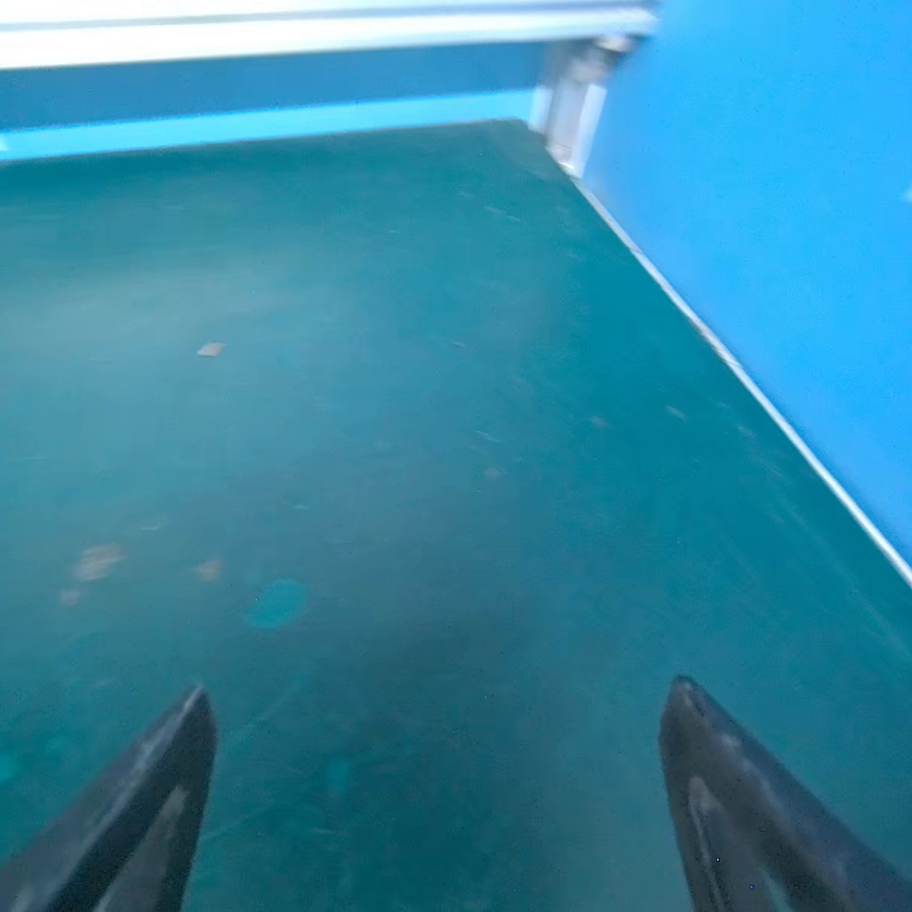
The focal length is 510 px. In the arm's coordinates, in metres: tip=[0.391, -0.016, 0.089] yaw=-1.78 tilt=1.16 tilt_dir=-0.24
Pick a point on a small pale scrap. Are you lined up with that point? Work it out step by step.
Small pale scrap: at (211, 348)
Where the gripper would land, going straight down: (405, 775)
Offset right in the picture: about -0.098 m
Offset up in the picture: about 0.166 m
Picture right, in the arm's axes = (cos(yaw), sin(yaw)) = (cos(-1.78), sin(-1.78)) = (-0.208, -0.978)
Picture up, in the arm's axes = (-sin(yaw), cos(yaw)) = (0.978, -0.208)
Move = offset right * picture right + offset up * picture up = -0.098 * (-0.208, -0.978) + 0.166 * (0.978, -0.208) = (0.183, 0.061) m
Goal = tip + move = (0.391, -0.016) + (0.183, 0.061) = (0.574, 0.045) m
Length of the move = sqrt(0.183^2 + 0.061^2) = 0.193 m
Lined up (within 0.02 m)? 0.193 >= 0.02, so no
